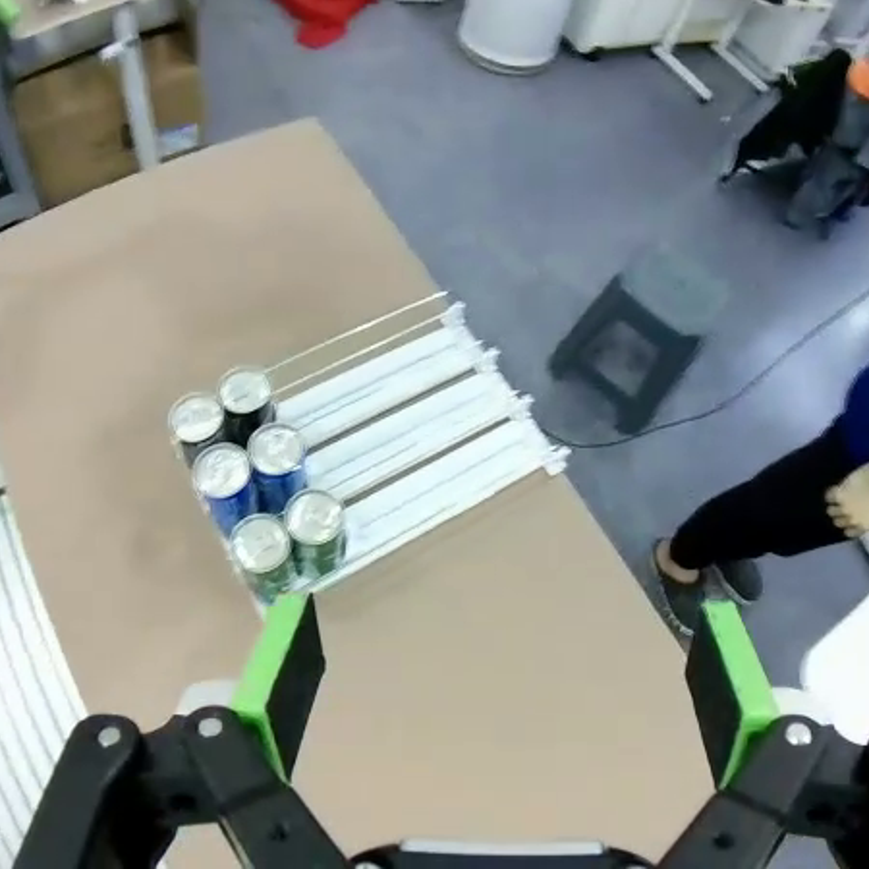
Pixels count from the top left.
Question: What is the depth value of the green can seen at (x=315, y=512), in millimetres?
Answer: 592 millimetres

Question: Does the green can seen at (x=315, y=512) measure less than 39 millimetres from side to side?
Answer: Nope

